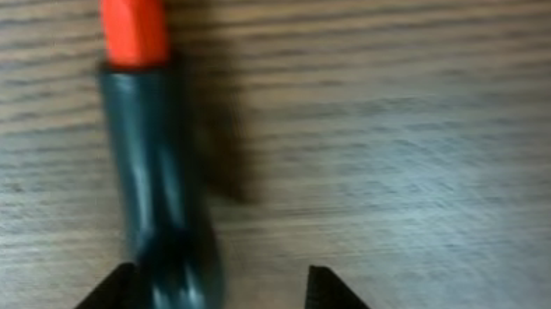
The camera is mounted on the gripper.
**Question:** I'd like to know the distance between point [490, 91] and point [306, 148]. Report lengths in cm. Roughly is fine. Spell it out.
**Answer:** Four centimetres.

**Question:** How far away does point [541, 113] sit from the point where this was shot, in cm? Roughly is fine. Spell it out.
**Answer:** Eleven centimetres.

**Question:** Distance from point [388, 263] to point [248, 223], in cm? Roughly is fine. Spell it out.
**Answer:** Four centimetres.

